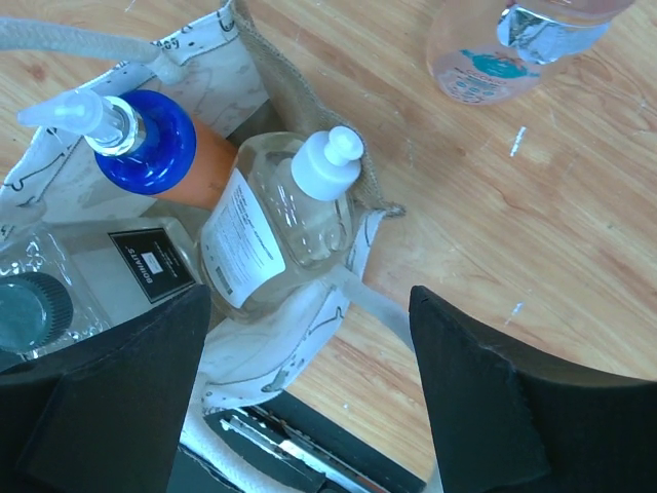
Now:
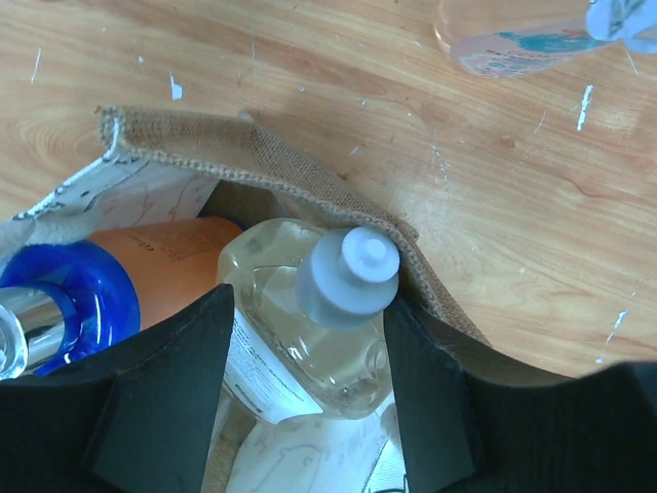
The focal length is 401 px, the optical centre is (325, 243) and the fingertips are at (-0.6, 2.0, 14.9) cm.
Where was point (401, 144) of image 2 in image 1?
[386, 132]
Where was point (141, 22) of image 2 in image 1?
out of view
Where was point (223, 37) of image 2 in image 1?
[278, 21]
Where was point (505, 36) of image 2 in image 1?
[464, 53]
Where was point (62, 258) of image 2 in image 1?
[159, 102]
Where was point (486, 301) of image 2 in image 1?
[421, 269]
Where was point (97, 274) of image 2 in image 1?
[177, 118]
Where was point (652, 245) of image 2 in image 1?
[548, 255]
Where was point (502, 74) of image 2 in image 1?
[465, 96]
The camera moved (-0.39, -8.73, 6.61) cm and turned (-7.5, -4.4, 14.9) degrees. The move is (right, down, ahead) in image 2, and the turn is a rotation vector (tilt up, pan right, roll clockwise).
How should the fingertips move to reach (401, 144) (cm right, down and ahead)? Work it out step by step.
Same point in image 1: (386, 132)
Lens distortion: small
With the camera's turn undone = (386, 132) rotated by (7.5, 4.4, -14.9) degrees = (382, 55)
Disparity in y = 55 - 144 = -89 px
Pixels from centre = 55 - 243 = -188 px
Depth = (focal length * move down - pixels from centre * move ahead) / disparity = (401 * (-8.73) - (-188) * 6.61) / (-89) = (-3500.73 - (-1242.68)) / (-89) = -2258.05 / (-89) = 25.4 cm
Right of the camera = (x - centre x) * depth / focal length = (401 - 325) * 25.4 / 401 = 4.8 cm
Down from the camera = (y - centre y) * depth / focal length = (144 - 243) * 25.4 / 401 = -6.3 cm
Offset = (right, down, depth) - fingertips = (4.8, -6.3, 25.4) - (-0.6, 2.0, 14.9) = (5.4, -8.3, 10.5) cm
Would the fingertips close on that exact spot? no
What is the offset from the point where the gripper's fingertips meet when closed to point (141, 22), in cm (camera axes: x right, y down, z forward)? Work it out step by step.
Same point in image 1: out of view, so can't triangulate
Depth ~ 24.6 cm
Right of the camera ~ -11.5 cm
Down from the camera ~ -13.8 cm
Offset = (right, down, depth) - fingertips = (-11.5, -13.8, 24.6) - (-0.6, 2.0, 14.9) = (-10.9, -15.8, 9.7) cm
Would the fingertips close on that exact spot? no
